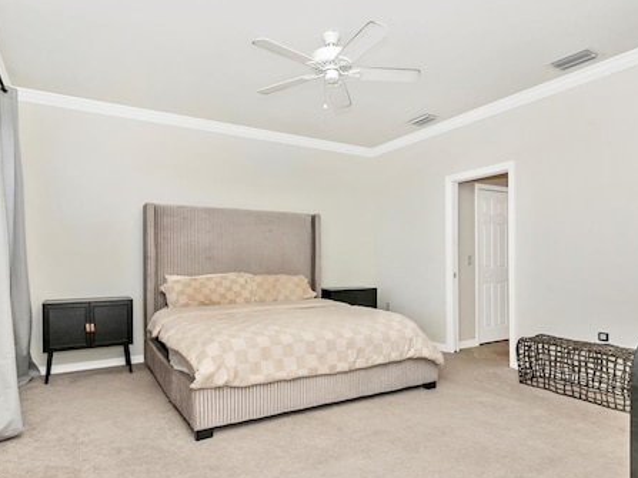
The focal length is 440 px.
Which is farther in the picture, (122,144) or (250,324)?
(122,144)

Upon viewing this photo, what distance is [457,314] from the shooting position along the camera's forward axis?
5.11 m

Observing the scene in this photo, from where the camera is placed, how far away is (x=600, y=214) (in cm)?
363

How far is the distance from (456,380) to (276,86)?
2.81 meters

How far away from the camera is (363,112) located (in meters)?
4.71

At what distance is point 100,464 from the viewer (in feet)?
7.33

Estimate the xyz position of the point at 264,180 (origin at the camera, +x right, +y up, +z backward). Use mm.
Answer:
(-659, 698, -5371)

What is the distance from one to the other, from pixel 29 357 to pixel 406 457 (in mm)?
3200

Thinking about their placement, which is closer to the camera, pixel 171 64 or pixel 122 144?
pixel 171 64

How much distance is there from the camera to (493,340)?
222 inches

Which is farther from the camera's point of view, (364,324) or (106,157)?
(106,157)

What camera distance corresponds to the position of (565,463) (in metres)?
2.24

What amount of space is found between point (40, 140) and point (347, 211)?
357cm

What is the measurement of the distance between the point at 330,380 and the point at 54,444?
1718 millimetres

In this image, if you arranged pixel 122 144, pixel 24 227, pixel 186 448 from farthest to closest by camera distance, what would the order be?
pixel 122 144, pixel 24 227, pixel 186 448

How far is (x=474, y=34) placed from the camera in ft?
10.3

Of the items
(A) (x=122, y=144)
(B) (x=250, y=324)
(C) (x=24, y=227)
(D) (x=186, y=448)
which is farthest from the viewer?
(A) (x=122, y=144)

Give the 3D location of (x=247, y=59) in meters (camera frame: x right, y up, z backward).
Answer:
(-0.54, 1.36, -3.42)

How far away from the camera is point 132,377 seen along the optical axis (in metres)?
3.91

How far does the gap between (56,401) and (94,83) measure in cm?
266

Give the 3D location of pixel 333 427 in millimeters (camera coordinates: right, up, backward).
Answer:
(89, -1191, -2725)

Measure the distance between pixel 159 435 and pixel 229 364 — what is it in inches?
23.9

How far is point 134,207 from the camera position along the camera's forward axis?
4.56 metres
